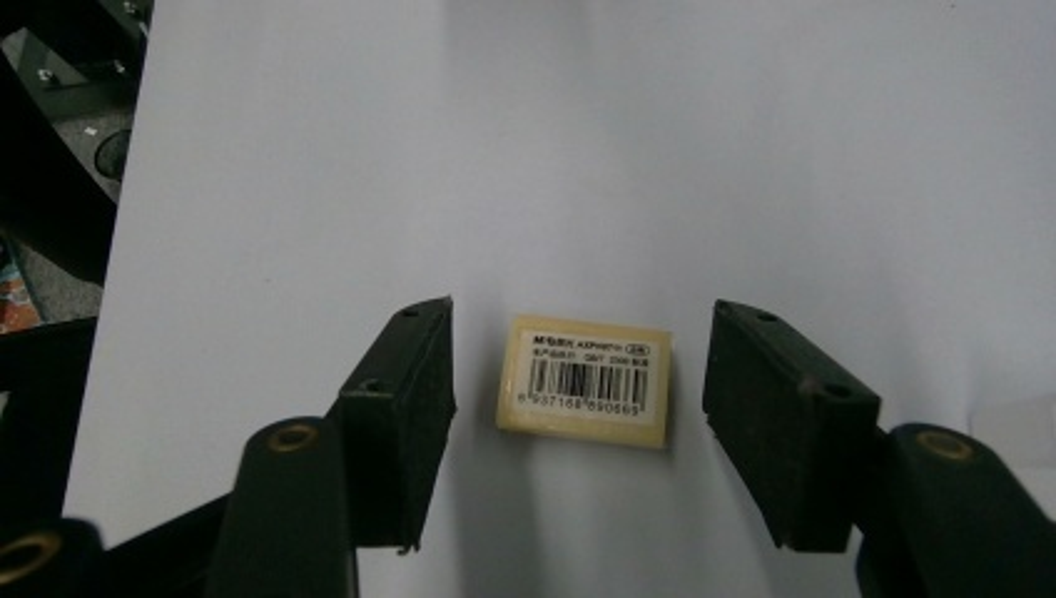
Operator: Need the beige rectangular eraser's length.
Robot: About 3.1 cm
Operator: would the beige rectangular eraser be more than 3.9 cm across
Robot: No
